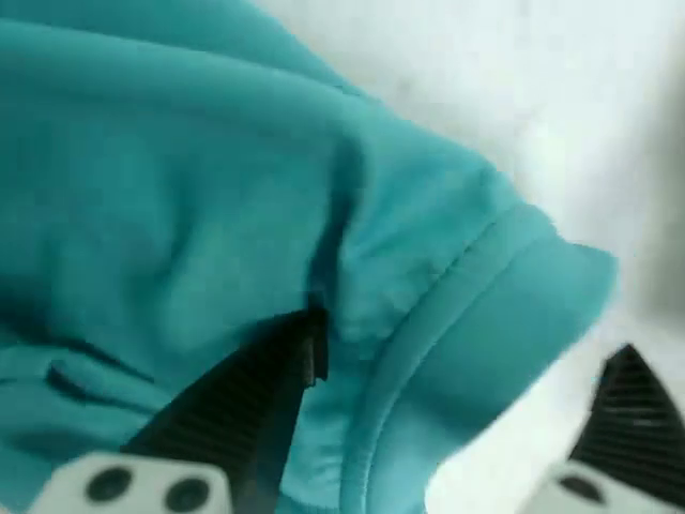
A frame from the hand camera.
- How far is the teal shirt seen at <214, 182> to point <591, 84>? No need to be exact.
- Approximately 10 cm.
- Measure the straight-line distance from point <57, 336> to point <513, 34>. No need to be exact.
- Approximately 14 cm.
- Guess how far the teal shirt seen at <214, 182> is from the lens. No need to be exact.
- Approximately 12 cm.
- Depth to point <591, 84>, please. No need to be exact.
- Approximately 12 cm.
